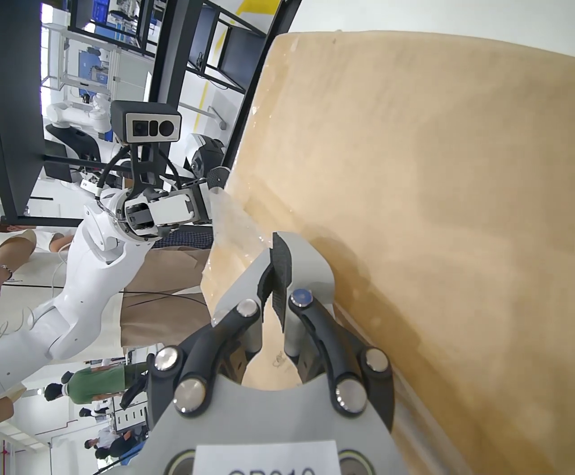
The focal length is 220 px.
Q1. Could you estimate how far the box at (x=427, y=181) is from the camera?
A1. 7.4 centimetres

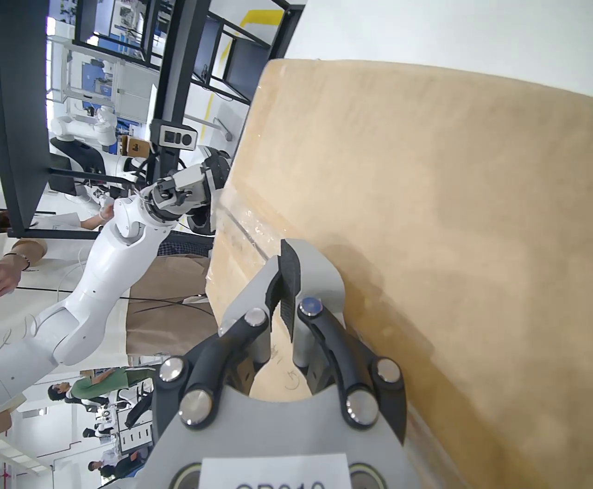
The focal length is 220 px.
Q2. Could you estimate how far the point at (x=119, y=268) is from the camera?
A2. 43.9 centimetres

